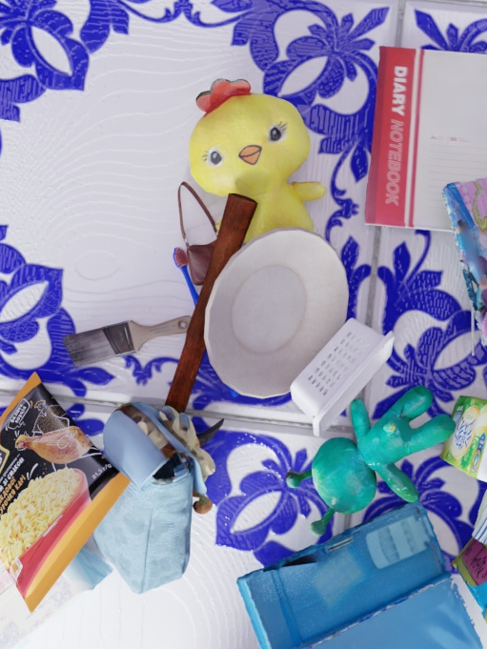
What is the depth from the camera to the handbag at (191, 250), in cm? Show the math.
Opposite edges: (196, 191), (195, 287)
True span across the view ≈ 10.8 cm
Apparent span = √((196 − 195)² + (287 − 191)²) = 96 px
Focal length ≈ 870 px
Distance = focal length × true span ÷ apparent span = 870 × 10.8 ÷ 96 = 97.9 cm
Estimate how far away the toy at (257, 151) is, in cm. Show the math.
Opposite edges: (248, 82), (248, 241)
True span across the view ≈ 17.5 cm
Apparent span = 241 − 82 = 159 px
Distance = focal length × true span ÷ apparent span = 870 × 17.5 ÷ 159 = 95.8 cm
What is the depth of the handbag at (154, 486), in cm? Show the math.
Opposite edges: (162, 407), (145, 592)
True span across the view ≈ 19.7 cm
Apparent span = √((162 − 145)² + (592 − 407)²) = 186 px
Distance = focal length × true span ÷ apparent span = 870 × 19.7 ÷ 186 = 92.1 cm
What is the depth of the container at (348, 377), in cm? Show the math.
Opposite edges: (393, 333), (312, 428)
True span across the view ≈ 13.5 cm
Apparent span = √((393 − 312)² + (428 − 333)²) = 125 px
Distance = focal length × true span ÷ apparent span = 870 × 13.5 ÷ 125 = 94.0 cm
